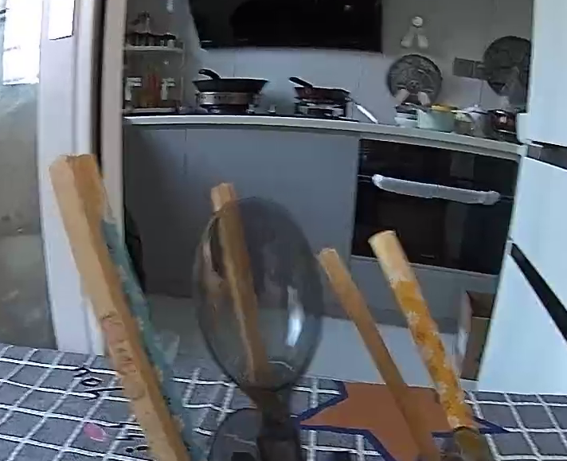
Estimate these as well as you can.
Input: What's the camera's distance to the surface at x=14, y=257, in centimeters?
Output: 58.5
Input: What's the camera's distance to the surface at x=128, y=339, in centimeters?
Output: 9.8
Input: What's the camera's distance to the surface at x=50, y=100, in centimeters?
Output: 44.6
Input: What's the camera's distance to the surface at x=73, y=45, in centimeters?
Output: 42.9
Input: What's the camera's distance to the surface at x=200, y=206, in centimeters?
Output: 198.0
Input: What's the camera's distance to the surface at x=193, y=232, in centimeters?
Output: 201.2
